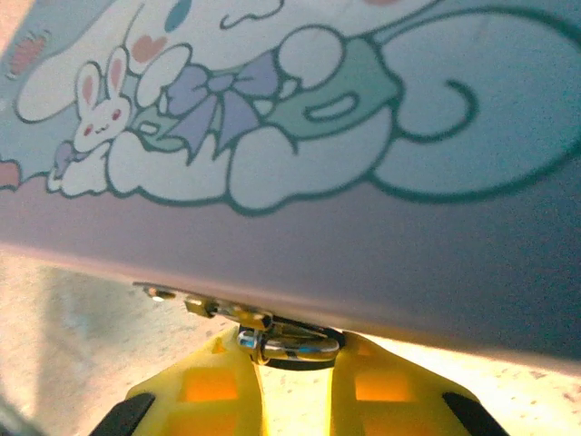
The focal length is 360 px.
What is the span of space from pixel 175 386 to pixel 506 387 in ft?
0.45

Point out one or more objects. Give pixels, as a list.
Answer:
- tin [364,135]

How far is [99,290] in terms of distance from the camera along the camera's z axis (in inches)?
10.67

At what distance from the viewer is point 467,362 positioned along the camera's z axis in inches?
5.76

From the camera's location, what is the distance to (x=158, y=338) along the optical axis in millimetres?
244

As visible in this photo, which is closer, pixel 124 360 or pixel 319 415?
pixel 319 415

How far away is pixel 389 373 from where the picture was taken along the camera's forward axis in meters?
0.07

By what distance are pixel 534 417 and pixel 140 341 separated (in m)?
0.23

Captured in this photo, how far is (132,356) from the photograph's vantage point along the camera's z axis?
26.2cm

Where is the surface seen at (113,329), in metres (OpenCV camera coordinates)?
(-0.136, 0.082, 0.269)

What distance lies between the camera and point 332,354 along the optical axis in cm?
7.9

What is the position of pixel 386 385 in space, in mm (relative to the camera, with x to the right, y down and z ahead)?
(17, 30, 65)

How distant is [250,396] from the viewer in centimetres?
6.2

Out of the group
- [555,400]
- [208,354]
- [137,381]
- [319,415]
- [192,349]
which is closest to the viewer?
[319,415]

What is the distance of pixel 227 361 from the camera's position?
7.4 centimetres

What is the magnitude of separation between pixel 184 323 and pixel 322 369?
17.8cm

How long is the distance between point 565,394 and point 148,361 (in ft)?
0.79

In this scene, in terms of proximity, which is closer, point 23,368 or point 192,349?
point 192,349
